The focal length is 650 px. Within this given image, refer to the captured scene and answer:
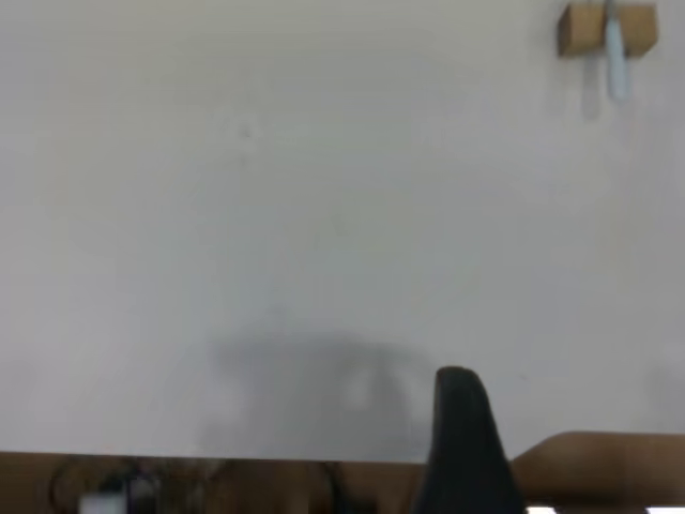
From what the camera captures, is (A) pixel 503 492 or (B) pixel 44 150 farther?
(B) pixel 44 150

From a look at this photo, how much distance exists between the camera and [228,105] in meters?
0.487

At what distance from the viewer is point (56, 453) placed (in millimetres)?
451

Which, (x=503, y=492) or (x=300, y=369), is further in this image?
(x=300, y=369)

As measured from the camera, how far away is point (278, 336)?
459mm

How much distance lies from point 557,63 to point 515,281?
16.8 centimetres

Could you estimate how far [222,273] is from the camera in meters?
0.466

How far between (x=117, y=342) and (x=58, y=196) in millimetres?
115

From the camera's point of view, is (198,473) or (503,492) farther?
(198,473)

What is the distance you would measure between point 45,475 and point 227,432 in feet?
0.419

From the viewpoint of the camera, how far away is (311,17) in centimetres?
49.9

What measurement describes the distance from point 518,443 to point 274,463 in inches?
6.56

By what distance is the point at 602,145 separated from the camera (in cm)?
48.1

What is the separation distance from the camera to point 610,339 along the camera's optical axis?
18.04 inches

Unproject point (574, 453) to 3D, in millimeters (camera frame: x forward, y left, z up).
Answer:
(448, -152, -128)

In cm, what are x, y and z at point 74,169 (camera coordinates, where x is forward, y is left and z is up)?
(47.9, 19.9, 6.9)

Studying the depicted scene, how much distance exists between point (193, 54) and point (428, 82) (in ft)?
0.582

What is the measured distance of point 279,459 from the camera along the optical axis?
44.9 centimetres

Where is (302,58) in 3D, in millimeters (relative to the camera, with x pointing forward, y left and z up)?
(493, 35, 155)

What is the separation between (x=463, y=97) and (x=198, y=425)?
0.302 meters

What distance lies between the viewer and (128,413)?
1.481 feet
